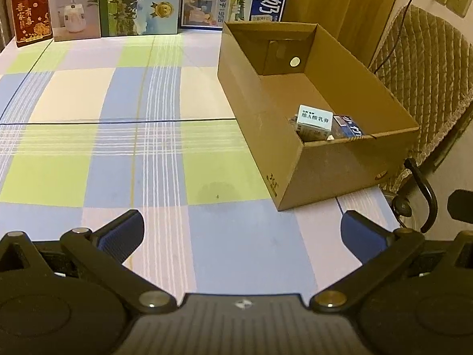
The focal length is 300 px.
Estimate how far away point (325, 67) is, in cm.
60.1
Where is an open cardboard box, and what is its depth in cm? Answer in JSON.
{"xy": [331, 162], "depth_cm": 36.2}
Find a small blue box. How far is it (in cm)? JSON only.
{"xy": [350, 126], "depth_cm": 51.0}
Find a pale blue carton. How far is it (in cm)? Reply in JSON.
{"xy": [315, 118], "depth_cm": 32.5}
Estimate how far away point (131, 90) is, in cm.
55.2
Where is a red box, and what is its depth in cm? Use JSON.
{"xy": [30, 13], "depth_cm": 57.0}
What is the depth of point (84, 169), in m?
0.41
